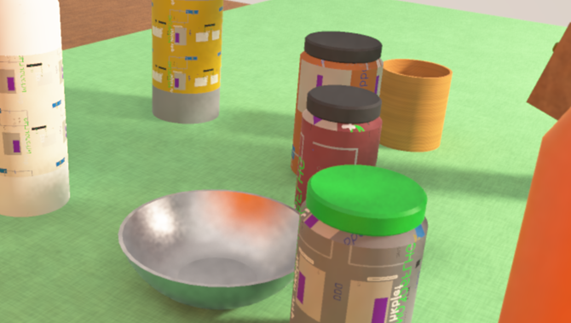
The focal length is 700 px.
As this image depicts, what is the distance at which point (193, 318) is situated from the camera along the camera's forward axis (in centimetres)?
51.1

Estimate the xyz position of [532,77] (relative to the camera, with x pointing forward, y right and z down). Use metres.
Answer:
(1.220, 0.429, -0.145)

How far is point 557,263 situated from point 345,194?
217 millimetres

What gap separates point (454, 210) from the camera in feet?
2.331

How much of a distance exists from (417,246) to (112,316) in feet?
0.759

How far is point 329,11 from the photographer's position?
1.650 m

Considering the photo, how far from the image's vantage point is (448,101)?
3.462ft

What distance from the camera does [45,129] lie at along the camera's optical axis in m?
0.612

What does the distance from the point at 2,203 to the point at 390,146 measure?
17.83 inches

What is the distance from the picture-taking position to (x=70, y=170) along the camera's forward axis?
0.731m

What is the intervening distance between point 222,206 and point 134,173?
170 millimetres

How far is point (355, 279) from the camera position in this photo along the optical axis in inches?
16.30

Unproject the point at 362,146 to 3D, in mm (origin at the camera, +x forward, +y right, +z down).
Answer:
(574, 63, -13)

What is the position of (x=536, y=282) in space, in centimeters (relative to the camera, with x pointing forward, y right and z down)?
(22.1, 7.9, 3.8)

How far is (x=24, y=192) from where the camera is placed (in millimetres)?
623

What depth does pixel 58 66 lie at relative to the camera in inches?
24.03

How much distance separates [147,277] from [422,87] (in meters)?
0.453
